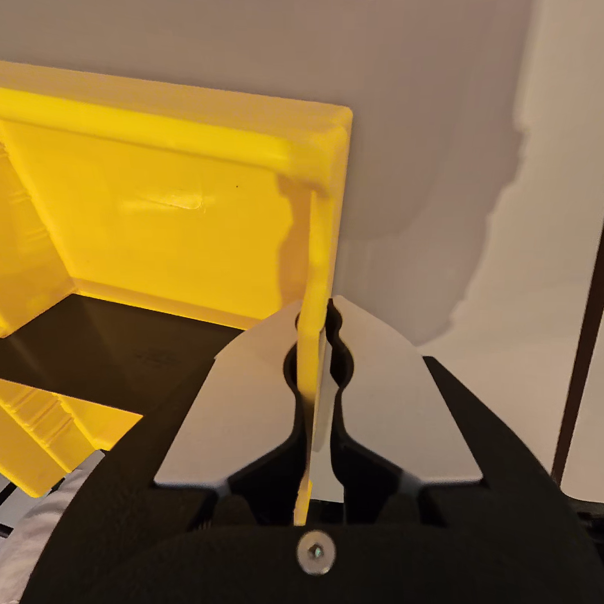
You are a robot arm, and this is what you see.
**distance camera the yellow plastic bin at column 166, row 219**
185 millimetres

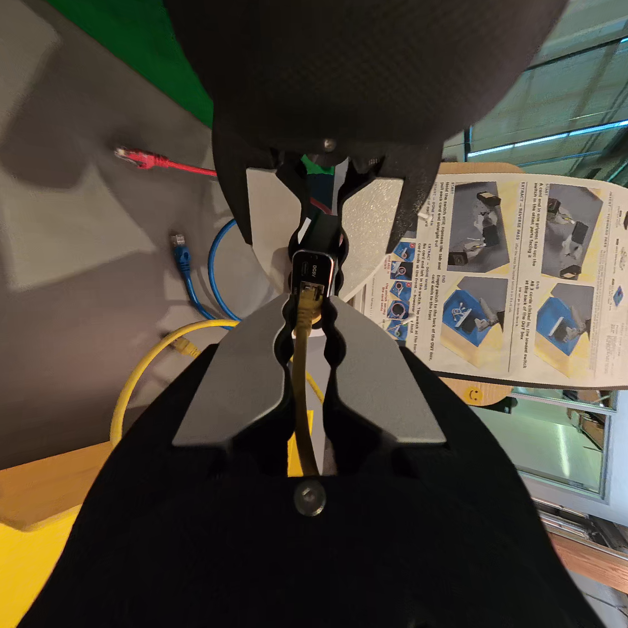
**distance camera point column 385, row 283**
387 millimetres

